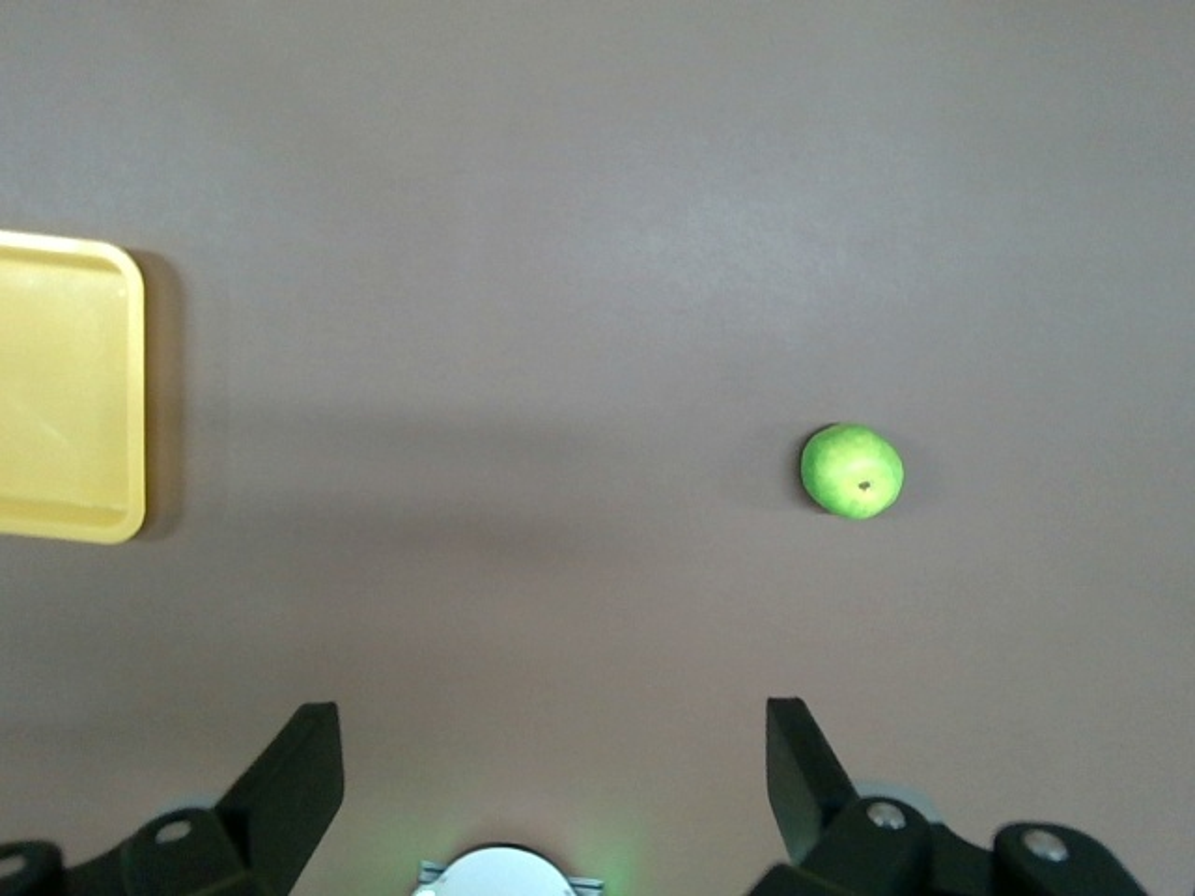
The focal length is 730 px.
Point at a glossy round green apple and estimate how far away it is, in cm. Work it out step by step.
Pixel: (852, 471)
Edge pixels: (801, 471), (902, 471)
Apparent size = 902 − 801 = 101 px
Real size ≈ 7.9 cm
Distance from the camera = focal length × real size ÷ apparent size = 730 × 7.9 ÷ 101 = 57.1 cm
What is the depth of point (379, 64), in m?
0.594
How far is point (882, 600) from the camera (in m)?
0.667
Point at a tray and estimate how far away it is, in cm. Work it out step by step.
Pixel: (71, 294)
Edge pixels: (72, 239), (72, 538)
Apparent size = 538 − 239 = 299 px
Real size ≈ 26.2 cm
Distance from the camera = focal length × real size ÷ apparent size = 730 × 26.2 ÷ 299 = 64.0 cm
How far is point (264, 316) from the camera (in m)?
0.633
